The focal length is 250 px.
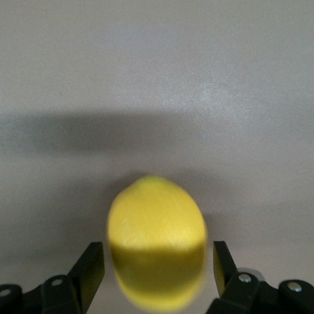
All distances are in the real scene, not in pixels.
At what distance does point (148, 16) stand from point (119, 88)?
5.2 centimetres

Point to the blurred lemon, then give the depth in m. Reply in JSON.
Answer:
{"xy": [156, 239], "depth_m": 0.135}

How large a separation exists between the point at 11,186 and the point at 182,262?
137mm

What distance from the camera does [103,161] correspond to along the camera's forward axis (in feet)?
0.619

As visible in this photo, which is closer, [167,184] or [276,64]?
[167,184]

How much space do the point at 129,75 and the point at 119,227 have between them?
103 millimetres

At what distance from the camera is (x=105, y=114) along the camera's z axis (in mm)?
183

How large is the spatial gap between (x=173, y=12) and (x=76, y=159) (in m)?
0.124

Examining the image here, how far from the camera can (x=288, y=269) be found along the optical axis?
204 millimetres

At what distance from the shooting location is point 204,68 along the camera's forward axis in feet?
0.583

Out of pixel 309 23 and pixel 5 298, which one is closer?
pixel 5 298

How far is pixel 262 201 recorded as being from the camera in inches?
7.63

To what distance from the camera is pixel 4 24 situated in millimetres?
174

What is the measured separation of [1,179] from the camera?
0.627ft

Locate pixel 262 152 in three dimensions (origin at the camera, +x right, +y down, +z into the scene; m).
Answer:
(0.081, -0.003, 0.187)

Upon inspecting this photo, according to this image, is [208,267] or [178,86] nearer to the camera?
[178,86]

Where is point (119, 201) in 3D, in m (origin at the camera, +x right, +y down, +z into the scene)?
(-0.022, 0.026, 0.152)

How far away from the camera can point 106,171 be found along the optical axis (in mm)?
190
